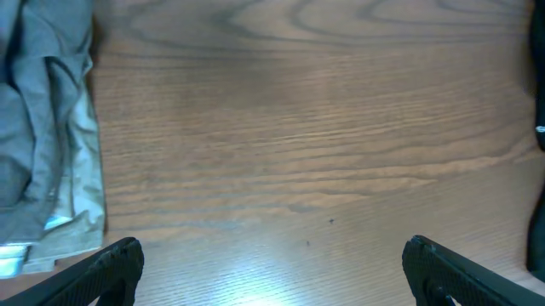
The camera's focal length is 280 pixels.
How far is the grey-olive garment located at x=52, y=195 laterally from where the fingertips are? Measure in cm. left by 19.1 cm
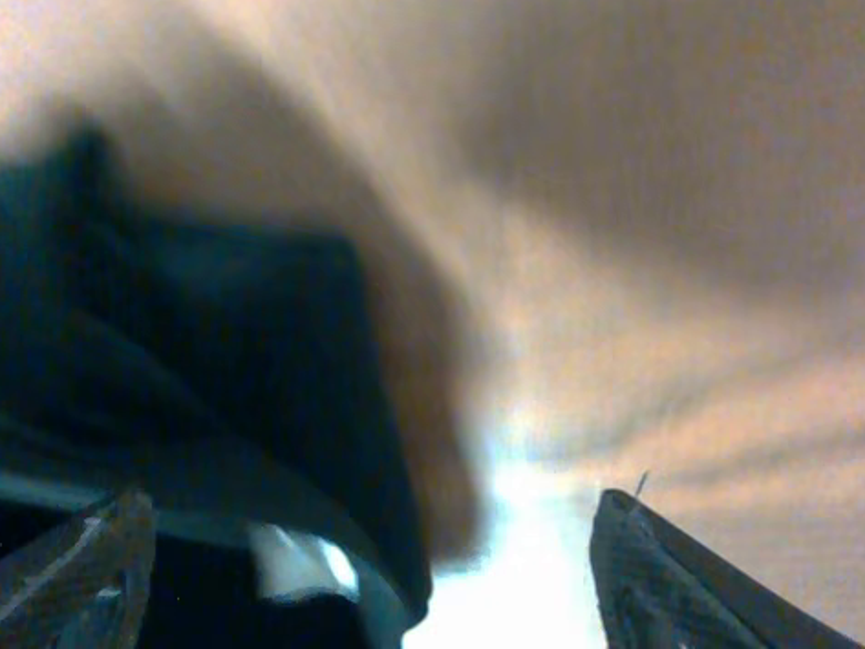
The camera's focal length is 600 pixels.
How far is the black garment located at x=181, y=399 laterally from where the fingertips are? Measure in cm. left by 7.1 cm
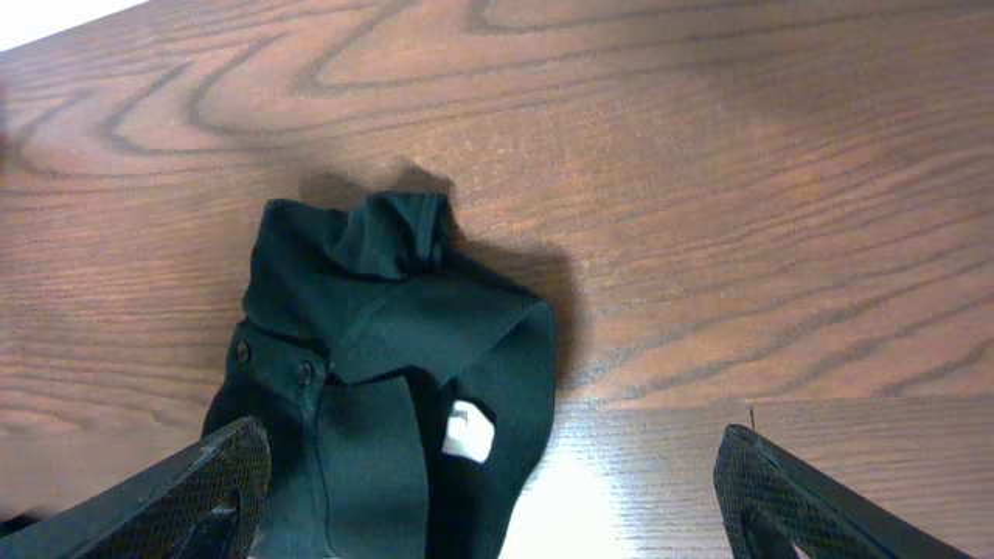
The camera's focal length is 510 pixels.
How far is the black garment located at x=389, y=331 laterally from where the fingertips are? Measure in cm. left by 5.8 cm
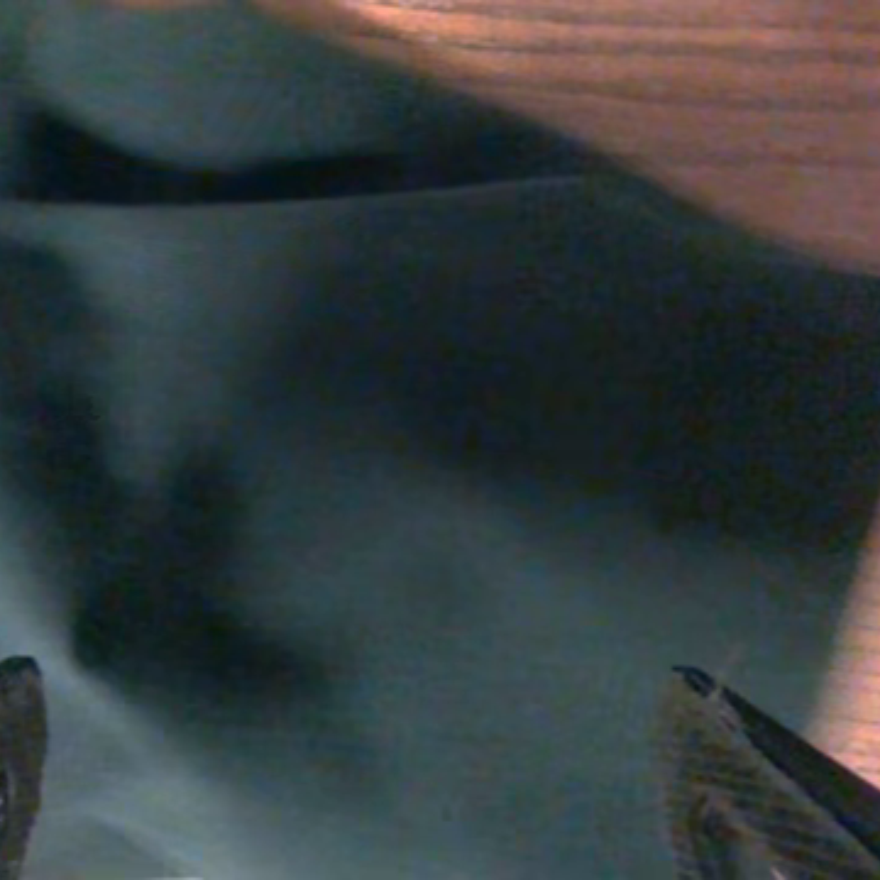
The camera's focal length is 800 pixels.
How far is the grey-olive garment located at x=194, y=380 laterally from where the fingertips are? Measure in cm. left by 3.3 cm
